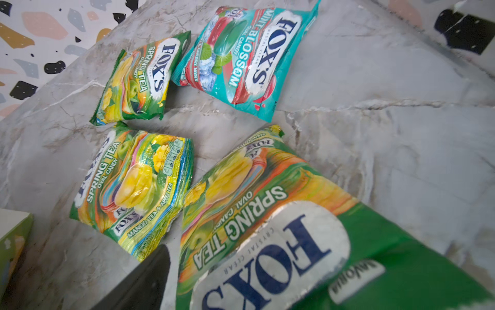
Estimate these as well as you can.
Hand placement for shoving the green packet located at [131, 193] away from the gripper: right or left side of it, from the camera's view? Right
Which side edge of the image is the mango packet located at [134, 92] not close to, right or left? Right
